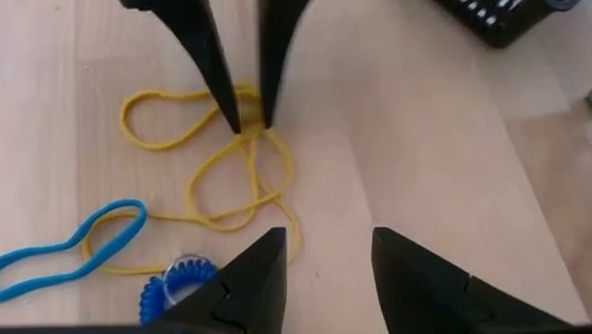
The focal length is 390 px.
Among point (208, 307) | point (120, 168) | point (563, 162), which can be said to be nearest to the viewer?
point (208, 307)

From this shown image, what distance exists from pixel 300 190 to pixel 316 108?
5.0 cm

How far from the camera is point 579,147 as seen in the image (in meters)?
0.223

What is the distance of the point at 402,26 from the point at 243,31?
0.100 metres

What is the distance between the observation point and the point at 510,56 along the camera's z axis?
9.67 inches

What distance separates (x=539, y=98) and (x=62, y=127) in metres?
0.272

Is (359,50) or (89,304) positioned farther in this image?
(359,50)

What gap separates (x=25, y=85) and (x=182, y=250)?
0.127 meters

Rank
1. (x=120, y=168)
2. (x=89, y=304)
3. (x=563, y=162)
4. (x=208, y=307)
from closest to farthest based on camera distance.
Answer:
1. (x=208, y=307)
2. (x=89, y=304)
3. (x=120, y=168)
4. (x=563, y=162)

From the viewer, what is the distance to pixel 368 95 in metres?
0.226

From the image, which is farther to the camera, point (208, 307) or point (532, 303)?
point (532, 303)

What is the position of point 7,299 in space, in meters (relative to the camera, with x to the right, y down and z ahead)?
(-0.126, 0.058, 0.167)

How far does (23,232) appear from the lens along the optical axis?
180 millimetres

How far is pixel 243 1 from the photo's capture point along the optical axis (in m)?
0.245

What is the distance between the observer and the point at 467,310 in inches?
2.40

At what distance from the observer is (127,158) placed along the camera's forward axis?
198mm

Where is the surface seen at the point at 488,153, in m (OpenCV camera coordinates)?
(0.108, -0.007, 0.217)

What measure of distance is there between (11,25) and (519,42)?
30.8cm

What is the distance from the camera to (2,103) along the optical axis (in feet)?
0.671

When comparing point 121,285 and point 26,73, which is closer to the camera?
point 121,285

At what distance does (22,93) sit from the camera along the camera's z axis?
20.8 centimetres

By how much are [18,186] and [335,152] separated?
0.159m

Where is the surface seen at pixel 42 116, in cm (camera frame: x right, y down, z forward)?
(-13.3, -2.6, 20.4)
